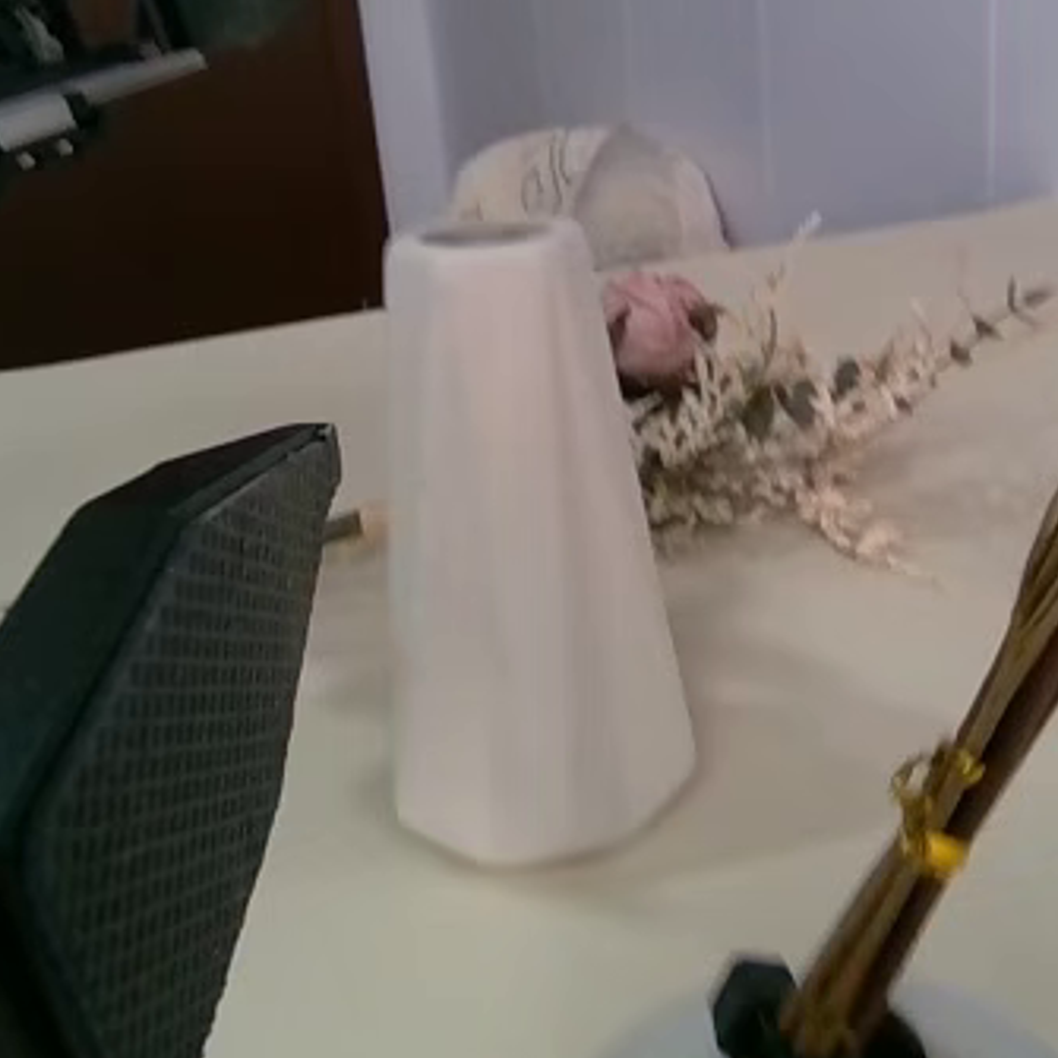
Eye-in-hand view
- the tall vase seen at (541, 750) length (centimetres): 15.0
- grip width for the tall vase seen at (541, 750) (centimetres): 5.9
